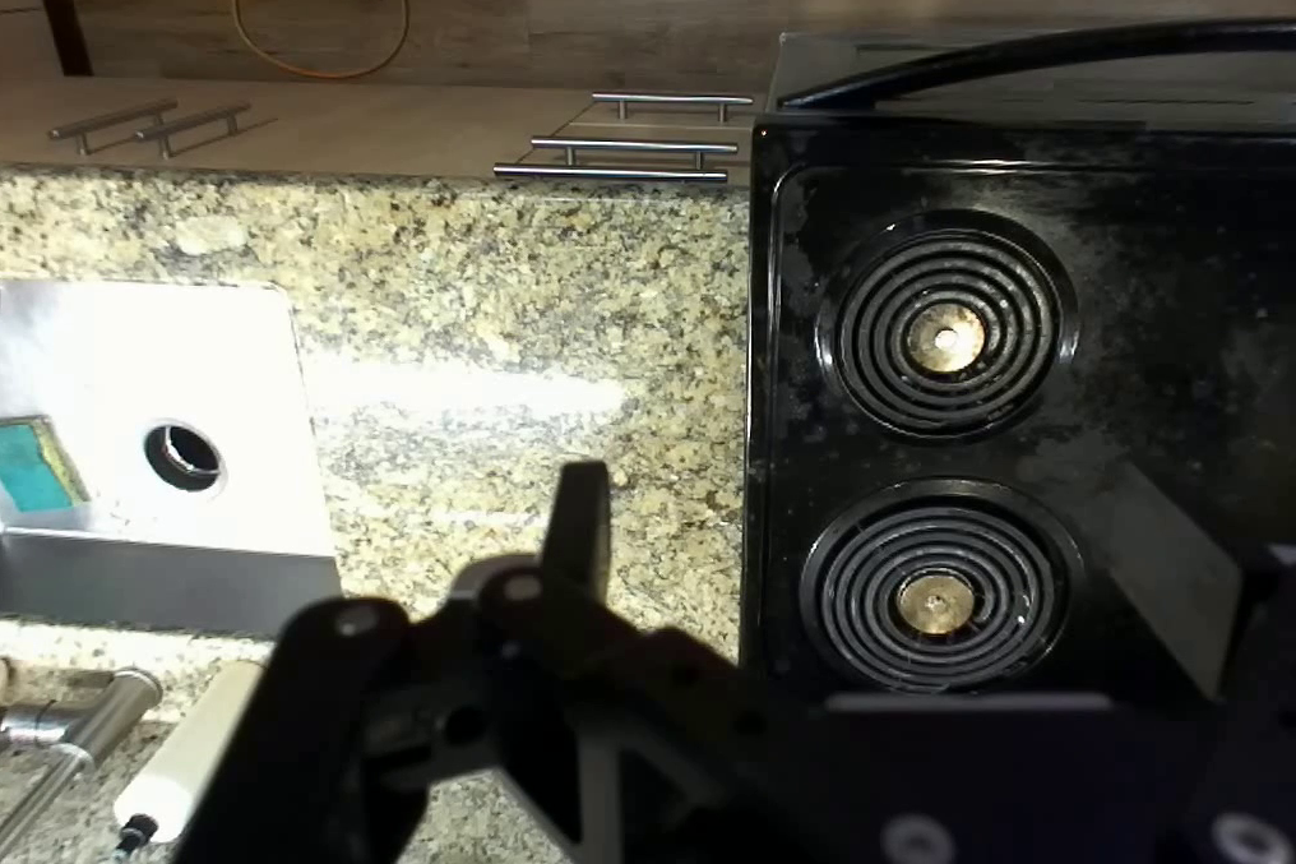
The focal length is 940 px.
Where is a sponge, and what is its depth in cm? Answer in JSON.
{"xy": [23, 462], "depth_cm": 105.3}
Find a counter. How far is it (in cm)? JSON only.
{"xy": [508, 291], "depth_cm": 76.5}
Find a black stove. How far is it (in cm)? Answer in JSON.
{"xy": [1209, 303], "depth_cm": 67.1}
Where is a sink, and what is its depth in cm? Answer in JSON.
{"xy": [125, 378], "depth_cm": 100.4}
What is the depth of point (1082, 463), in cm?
74.0
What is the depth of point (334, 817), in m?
0.08
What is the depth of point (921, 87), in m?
0.65
